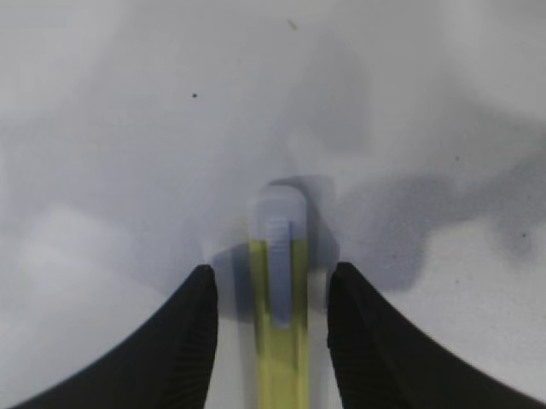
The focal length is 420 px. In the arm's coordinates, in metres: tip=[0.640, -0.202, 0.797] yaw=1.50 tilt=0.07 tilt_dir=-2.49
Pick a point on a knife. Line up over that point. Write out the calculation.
Knife: pixel (280, 290)
Spot straight below the gripper: (271, 276)
Offset right in the image ≈ 0.002 m
Offset up in the image ≈ 0.001 m
Image right, in the arm's axes = (cos(yaw), sin(yaw)) = (cos(1.50), sin(1.50)) = (0.071, 0.997)
Image up, in the arm's axes = (-sin(yaw), cos(yaw)) = (-0.997, 0.071)
Move = offset right · image right + offset up · image up = 0.002 · (0.071, 0.997) + 0.001 · (-0.997, 0.071) = (-0.001, 0.002) m
Goal = tip + move = (0.640, -0.202) + (-0.001, 0.002) = (0.639, -0.200) m
Length of the move = √((-0.001)² + 0.002²) = 0.002 m
Lined up already (within 0.02 m)? 0.002 < 0.02, so yes
